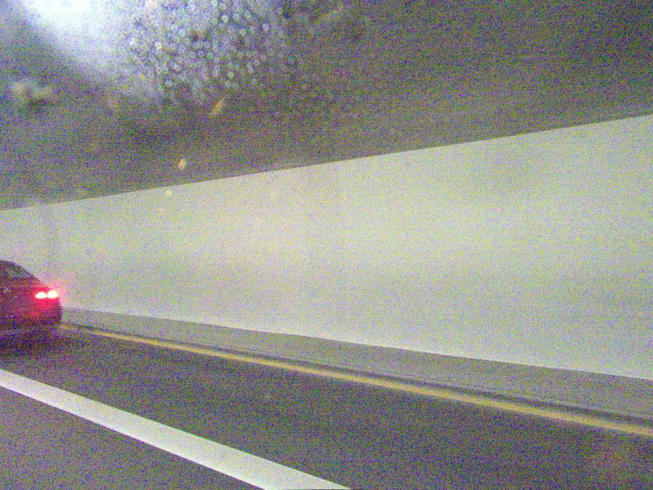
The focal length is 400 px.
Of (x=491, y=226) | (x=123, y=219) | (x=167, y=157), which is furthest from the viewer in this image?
(x=123, y=219)

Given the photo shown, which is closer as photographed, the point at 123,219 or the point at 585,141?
the point at 585,141

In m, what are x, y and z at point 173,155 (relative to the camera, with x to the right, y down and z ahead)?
(-3.33, -1.86, 8.78)

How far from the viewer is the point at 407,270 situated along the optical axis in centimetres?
644

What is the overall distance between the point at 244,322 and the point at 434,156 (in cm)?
472

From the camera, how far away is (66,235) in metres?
12.2

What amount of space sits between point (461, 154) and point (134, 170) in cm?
760

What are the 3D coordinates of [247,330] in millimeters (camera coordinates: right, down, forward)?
(-1568, 1631, 7919)

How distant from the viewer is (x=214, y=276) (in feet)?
28.7

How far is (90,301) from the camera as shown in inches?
436

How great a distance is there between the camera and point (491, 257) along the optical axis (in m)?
5.76

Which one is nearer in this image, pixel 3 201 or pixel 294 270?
pixel 294 270

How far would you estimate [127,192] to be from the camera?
10123 mm

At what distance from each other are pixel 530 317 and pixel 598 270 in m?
1.00

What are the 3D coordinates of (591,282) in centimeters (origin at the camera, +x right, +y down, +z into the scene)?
(339, 46, 511)

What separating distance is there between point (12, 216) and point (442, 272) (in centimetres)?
1486

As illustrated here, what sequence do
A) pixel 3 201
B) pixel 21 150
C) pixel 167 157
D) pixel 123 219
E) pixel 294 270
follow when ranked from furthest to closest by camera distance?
pixel 3 201, pixel 21 150, pixel 123 219, pixel 167 157, pixel 294 270

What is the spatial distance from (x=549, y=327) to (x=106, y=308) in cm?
1024

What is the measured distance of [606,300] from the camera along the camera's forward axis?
4.97 metres

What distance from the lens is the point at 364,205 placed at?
680 cm

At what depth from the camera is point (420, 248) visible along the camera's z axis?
248 inches

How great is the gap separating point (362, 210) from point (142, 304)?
20.5 ft

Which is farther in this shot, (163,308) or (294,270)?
(163,308)
